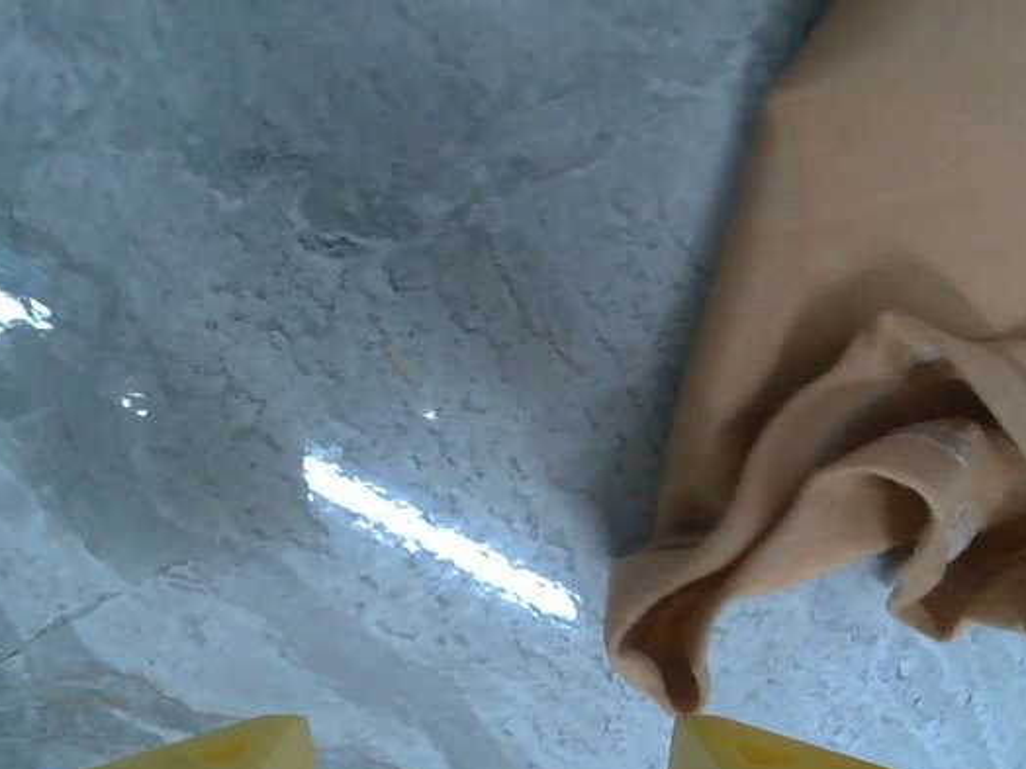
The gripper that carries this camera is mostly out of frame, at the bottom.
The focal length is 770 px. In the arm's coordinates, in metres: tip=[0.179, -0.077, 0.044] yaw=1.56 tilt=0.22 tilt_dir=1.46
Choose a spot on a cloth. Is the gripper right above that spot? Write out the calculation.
Cloth: pixel (889, 382)
Where the gripper would land: (441, 592)
Offset right in the picture ≈ 0.064 m
Offset up in the picture ≈ 0.035 m
Picture right, in the arm's axes = (cos(yaw), sin(yaw)) = (cos(1.56), sin(1.56)) = (0.011, 1.000)
Picture up, in the arm's axes = (-sin(yaw), cos(yaw)) = (-1.000, 0.011)
Move = offset right × picture right + offset up × picture up = 0.064 × (0.011, 1.000) + 0.035 × (-1.000, 0.011) = (-0.034, 0.064) m
Goal = tip + move = (0.179, -0.077) + (-0.034, 0.064) = (0.145, -0.013) m
Length of the move = √((-0.034)² + 0.064²) = 0.072 m
Lined up (within 0.02 m)? 0.072 ≥ 0.02, so no
